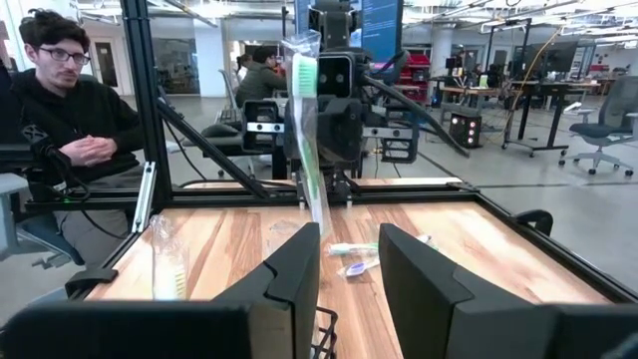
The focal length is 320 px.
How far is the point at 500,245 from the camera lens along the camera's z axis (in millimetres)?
588

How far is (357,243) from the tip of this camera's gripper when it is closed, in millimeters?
493

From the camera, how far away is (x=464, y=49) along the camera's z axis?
486.5cm

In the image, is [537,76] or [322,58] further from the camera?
[537,76]

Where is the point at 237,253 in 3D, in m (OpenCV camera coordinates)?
(-0.139, 0.124, 0.551)

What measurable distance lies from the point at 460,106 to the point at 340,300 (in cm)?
530.4

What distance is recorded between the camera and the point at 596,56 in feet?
15.152

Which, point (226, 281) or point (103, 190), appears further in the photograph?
point (103, 190)

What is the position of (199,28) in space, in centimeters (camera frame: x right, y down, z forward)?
(-167.7, -213.5, 451.5)

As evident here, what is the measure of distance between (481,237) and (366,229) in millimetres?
219

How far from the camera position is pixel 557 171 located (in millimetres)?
3852

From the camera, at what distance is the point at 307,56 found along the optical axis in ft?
0.737

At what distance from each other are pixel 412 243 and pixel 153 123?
27.03 inches

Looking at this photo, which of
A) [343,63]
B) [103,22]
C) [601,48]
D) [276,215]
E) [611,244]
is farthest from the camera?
[601,48]

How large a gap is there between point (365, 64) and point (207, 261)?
0.390 metres

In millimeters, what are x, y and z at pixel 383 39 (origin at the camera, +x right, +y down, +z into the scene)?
(197, -435, 995)

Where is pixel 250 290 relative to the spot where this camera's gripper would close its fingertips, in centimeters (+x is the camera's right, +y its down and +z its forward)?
(-2.4, 0.3, -4.6)

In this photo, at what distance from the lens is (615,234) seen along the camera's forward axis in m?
2.417

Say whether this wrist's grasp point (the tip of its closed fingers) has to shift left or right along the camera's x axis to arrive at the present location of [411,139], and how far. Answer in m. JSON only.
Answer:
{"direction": "right", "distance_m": 0.081}

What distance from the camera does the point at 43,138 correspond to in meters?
0.657

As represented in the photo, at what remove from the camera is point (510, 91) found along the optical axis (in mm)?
4602

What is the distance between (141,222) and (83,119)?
996mm

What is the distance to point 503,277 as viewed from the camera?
0.497 meters

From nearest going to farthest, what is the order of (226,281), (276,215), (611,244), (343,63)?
1. (343,63)
2. (226,281)
3. (276,215)
4. (611,244)

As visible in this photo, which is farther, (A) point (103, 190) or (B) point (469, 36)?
(B) point (469, 36)

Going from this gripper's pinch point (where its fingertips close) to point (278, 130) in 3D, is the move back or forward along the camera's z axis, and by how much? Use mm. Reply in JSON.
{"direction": "forward", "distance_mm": 243}

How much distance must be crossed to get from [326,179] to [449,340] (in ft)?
2.269
